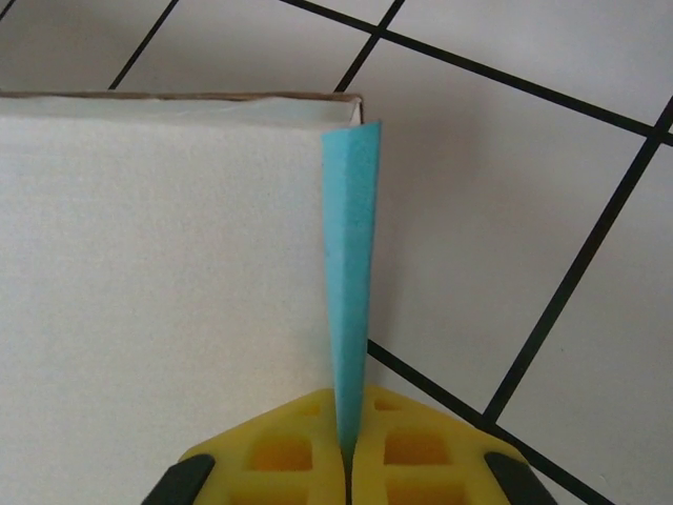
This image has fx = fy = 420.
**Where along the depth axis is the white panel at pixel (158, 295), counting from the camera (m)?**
Looks like 0.124 m.

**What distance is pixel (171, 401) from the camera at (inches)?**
Depth: 4.9 in.

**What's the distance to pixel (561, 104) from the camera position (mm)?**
The camera is 133 mm from pixel (561, 104).

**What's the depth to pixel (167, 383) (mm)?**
It's about 124 mm away.

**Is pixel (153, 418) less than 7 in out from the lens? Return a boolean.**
true

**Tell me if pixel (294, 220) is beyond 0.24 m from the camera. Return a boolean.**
false

